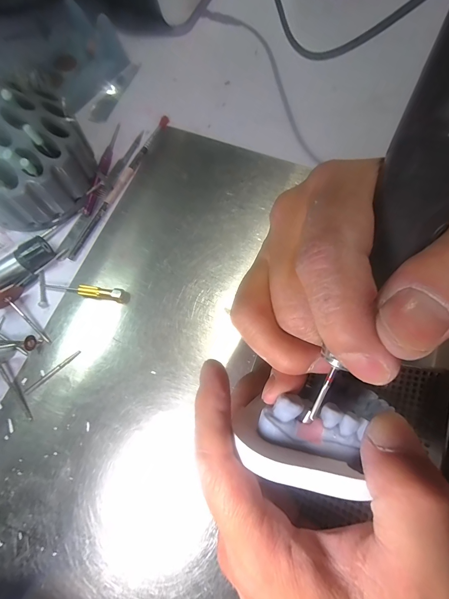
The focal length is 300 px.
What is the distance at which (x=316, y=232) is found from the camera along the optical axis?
93 millimetres

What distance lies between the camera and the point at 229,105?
29.3 centimetres

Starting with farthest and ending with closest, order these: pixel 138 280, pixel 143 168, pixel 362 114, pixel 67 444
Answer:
pixel 362 114, pixel 143 168, pixel 138 280, pixel 67 444

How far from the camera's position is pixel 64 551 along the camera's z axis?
0.585ft

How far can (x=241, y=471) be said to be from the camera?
0.115 meters

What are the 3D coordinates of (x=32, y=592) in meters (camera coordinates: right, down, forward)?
(-0.109, 0.167, 0.173)

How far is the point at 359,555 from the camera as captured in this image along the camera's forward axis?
0.338ft

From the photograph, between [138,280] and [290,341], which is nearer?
[290,341]

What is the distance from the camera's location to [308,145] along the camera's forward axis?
278 millimetres

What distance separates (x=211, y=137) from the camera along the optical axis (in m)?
0.281

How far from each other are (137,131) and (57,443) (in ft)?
0.873

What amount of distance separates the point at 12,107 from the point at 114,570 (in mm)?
290

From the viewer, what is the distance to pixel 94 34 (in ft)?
0.968

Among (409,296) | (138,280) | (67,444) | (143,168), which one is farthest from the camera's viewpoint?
(143,168)

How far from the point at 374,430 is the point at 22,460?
0.211 metres

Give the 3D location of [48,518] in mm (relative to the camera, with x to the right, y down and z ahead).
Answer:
(-107, 132, 185)

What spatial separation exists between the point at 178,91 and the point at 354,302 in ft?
1.010

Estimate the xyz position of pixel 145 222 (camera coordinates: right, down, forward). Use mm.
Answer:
(-64, -63, 249)

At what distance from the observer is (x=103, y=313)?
226 mm

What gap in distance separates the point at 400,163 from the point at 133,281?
0.189m

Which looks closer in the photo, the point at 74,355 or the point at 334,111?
the point at 74,355

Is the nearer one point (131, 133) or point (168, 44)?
point (131, 133)

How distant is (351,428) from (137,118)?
0.311 meters
